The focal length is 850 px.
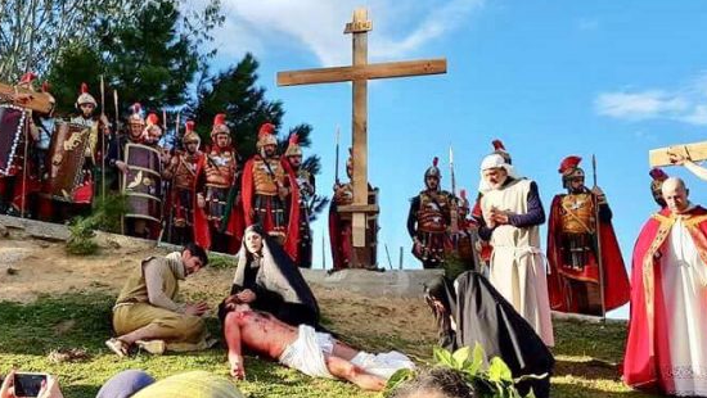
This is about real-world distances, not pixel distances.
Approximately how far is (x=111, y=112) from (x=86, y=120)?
17.6ft

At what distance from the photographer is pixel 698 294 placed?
686 cm

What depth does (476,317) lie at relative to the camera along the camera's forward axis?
547 cm

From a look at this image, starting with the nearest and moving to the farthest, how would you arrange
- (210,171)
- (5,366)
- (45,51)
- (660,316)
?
1. (5,366)
2. (660,316)
3. (210,171)
4. (45,51)

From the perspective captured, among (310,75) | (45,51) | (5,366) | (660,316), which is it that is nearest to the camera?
(5,366)

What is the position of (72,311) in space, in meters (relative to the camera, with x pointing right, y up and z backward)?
(-2.47, -0.99, -7.36)

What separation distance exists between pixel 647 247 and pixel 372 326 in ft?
8.93

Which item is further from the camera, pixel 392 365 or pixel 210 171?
pixel 210 171

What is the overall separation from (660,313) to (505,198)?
58.6 inches

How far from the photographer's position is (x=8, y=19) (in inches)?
840

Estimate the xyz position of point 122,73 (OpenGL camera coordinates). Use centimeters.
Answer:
(-487, 264, -1757)

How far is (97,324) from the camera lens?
23.2 ft

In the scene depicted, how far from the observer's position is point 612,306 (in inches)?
420

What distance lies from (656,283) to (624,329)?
2869 mm

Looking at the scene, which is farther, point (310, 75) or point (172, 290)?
point (310, 75)

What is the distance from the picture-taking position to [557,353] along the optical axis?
8.35 meters

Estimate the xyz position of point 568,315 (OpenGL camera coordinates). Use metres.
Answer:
(2.55, -1.38, -10.39)

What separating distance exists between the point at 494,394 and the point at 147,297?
5.44 meters

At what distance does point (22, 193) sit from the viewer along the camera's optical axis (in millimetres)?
11127

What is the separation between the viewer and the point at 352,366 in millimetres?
6154

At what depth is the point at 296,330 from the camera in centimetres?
656

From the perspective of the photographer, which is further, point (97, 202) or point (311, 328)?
point (97, 202)

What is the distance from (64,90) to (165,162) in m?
6.16
